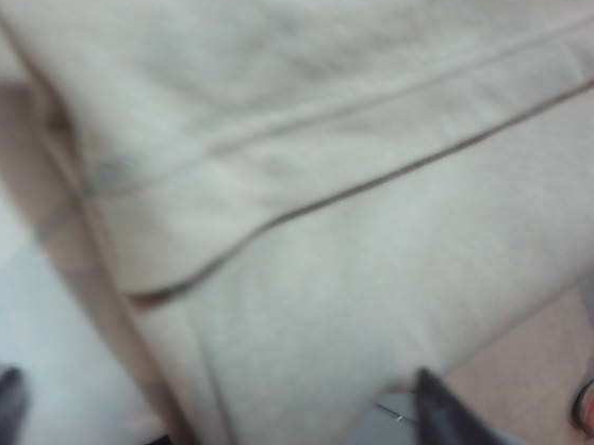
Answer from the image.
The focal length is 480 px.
The sideways correction needed to align the end effector with the T-shirt seen at (339, 163) is 3 cm right.
Measured from the camera, the T-shirt seen at (339, 163) is 13 cm away.
For the arm to point straight at the T-shirt seen at (339, 163), its up/down shift in the gripper's own frame is 2 cm up.
